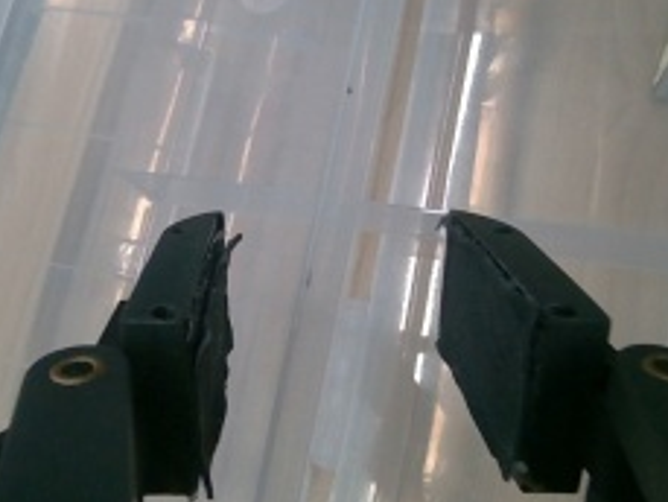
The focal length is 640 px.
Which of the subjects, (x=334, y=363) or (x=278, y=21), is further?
(x=278, y=21)

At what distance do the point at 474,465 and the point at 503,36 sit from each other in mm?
201

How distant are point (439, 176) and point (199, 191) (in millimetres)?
126

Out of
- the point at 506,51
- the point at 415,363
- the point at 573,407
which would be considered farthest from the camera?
the point at 506,51

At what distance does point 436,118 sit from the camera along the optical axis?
31.5 centimetres

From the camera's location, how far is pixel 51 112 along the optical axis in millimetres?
378

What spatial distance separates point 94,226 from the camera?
0.35m

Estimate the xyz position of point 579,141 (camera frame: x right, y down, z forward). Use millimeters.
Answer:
(110, -50, 296)

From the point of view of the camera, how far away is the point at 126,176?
1.155 ft

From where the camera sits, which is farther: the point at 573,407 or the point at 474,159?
the point at 474,159

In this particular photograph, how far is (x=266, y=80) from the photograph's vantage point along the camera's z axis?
0.34 m

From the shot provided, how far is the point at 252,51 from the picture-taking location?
35.2cm

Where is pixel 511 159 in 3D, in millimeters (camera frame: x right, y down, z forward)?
(82, -43, 302)

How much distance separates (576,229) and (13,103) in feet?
1.11

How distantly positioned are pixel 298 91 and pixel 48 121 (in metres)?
0.16

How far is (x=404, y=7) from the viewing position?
331 millimetres

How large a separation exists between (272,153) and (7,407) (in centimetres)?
20.3

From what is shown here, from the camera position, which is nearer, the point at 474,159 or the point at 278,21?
the point at 474,159

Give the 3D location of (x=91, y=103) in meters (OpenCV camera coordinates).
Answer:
(-0.148, -0.090, 0.371)

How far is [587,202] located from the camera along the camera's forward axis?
0.29 metres

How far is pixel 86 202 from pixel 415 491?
0.23m

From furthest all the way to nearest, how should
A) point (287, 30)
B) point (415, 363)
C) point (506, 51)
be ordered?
point (287, 30)
point (506, 51)
point (415, 363)

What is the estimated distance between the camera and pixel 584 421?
81 mm
